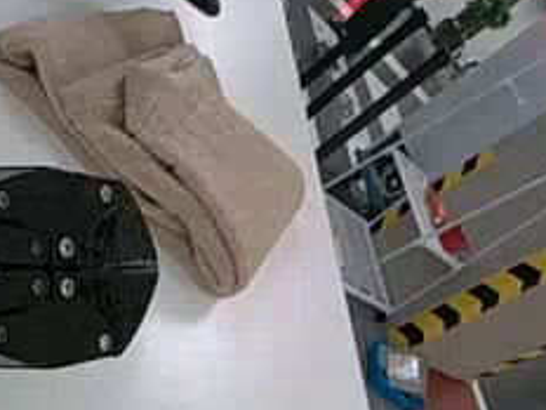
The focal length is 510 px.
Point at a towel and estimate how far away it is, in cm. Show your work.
Pixel: (102, 71)
Endpoints: (59, 19), (276, 242)
Span in the image = sqrt((276 - 59)**2 + (242 - 19)**2) = 311 px
Real span ~ 20.2 cm
Depth = focal length * real span / span in the image = 510 * 20.2 / 311 = 33.1 cm
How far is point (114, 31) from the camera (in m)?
0.37
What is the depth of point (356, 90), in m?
4.16
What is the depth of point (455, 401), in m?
2.71
